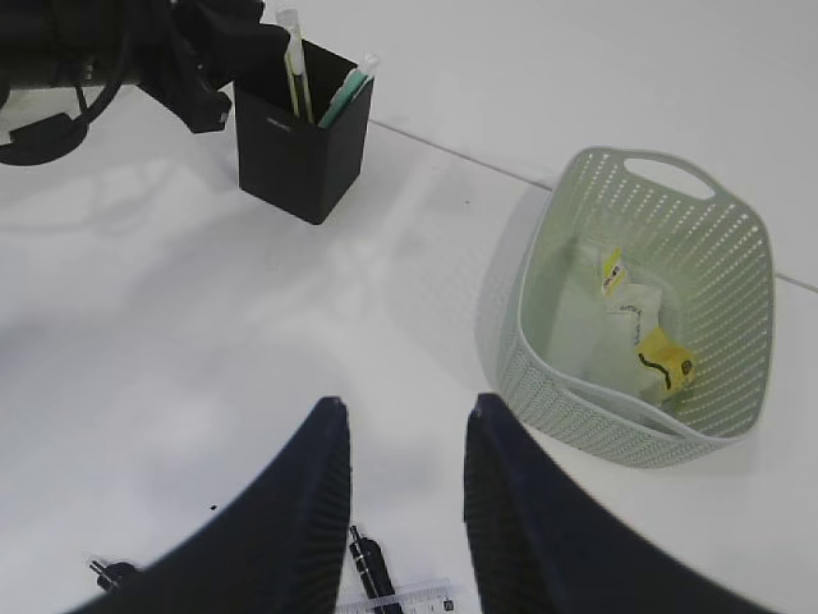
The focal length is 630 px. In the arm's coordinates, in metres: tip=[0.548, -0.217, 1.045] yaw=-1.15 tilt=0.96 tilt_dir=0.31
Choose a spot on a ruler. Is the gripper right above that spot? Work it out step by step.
Ruler: pixel (413, 595)
Spot straight below the gripper: (324, 567)
Error right in the picture ≈ 0.049 m
Error up in the picture ≈ -0.014 m
Picture right, in the arm's axes = (cos(yaw), sin(yaw)) = (cos(-1.15), sin(-1.15)) = (0.408, -0.913)
Picture up, in the arm's axes = (-sin(yaw), cos(yaw)) = (0.913, 0.408)
Move = error right · picture right + error up · picture up = 0.049 · (0.408, -0.913) + (-0.014) · (0.913, 0.408) = (0.007, -0.050) m
Goal = tip + move = (0.548, -0.217) + (0.007, -0.050) = (0.555, -0.267) m
Distance to move = √(0.007² + (-0.050)²) = 0.050 m
Lined up (within 0.02 m)? 0.050 ≥ 0.02, so no
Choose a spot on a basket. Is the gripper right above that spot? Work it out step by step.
Basket: pixel (697, 248)
Spot straight below the gripper: (324, 567)
Error right in the picture ≈ 0.274 m
Error up in the picture ≈ 0.223 m
Picture right, in the arm's axes = (cos(yaw), sin(yaw)) = (cos(-1.15), sin(-1.15)) = (0.408, -0.913)
Picture up, in the arm's axes = (-sin(yaw), cos(yaw)) = (0.913, 0.408)
Move = error right · picture right + error up · picture up = 0.274 · (0.408, -0.913) + 0.223 · (0.913, 0.408) = (0.315, -0.159) m
Goal = tip + move = (0.548, -0.217) + (0.315, -0.159) = (0.863, -0.376) m
Distance to move = √(0.315² + (-0.159)²) = 0.353 m
Lined up (within 0.02 m)? 0.353 ≥ 0.02, so no
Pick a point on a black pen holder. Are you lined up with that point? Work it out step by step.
Black pen holder: pixel (299, 166)
Spot straight below the gripper: (324, 567)
Error right in the picture ≈ -0.033 m
Error up in the picture ≈ 0.260 m
Picture right, in the arm's axes = (cos(yaw), sin(yaw)) = (cos(-1.15), sin(-1.15)) = (0.408, -0.913)
Picture up, in the arm's axes = (-sin(yaw), cos(yaw)) = (0.913, 0.408)
Move = error right · picture right + error up · picture up = -0.033 · (0.408, -0.913) + 0.260 · (0.913, 0.408) = (0.224, 0.136) m
Goal = tip + move = (0.548, -0.217) + (0.224, 0.136) = (0.772, -0.081) m
Distance to move = √(0.224² + 0.136²) = 0.262 m
Lined up (within 0.02 m)? 0.262 ≥ 0.02, so no
